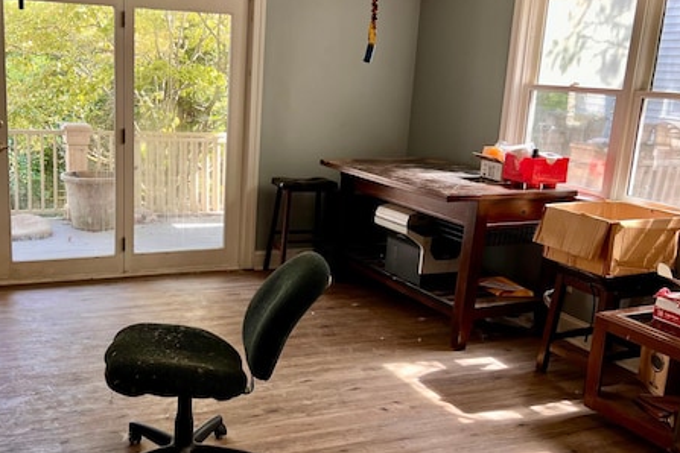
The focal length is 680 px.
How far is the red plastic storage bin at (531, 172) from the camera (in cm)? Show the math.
Opposite edges: (502, 169), (568, 173)
True size ~ 36.0 cm
Size in pixels = sqrt((568 - 502)**2 + (173 - 169)**2) = 66 px
Distance from the camera = focal length * true size / size in pixels = 680 * 36.0 / 66 = 370.9 cm
